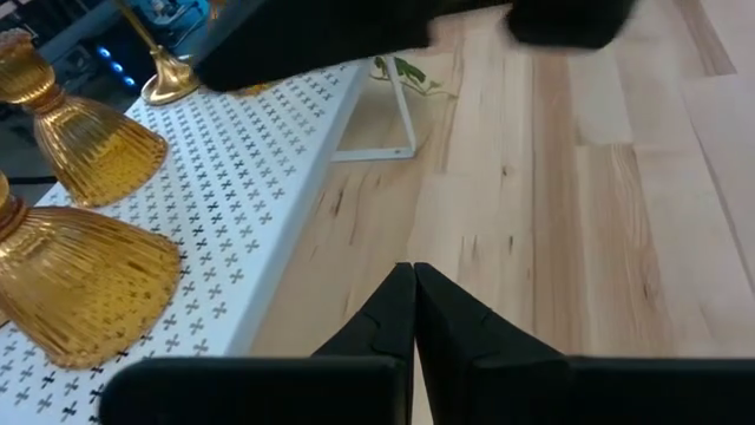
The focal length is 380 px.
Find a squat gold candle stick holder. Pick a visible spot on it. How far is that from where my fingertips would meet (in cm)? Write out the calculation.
Where the fingertips would meet: pixel (415, 284), depth: about 11.0 cm
Squat gold candle stick holder: pixel (87, 267), depth: about 16.6 cm
Forward = object depth - fingertip depth = 16.6 - 11.0 = 5.6 cm
Right of the fingertips: about -13.8 cm
Down from the fingertips: about 0.3 cm
Total distance = sqrt(forward^2 + right^2 + down^2) = sqrt(5.6^2 + (-13.8)^2 + 0.3^2) = 14.9 cm
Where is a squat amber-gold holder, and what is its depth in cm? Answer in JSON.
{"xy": [103, 152], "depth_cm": 24.4}
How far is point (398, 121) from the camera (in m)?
0.47
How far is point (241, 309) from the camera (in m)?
0.17
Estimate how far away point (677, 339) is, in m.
0.24
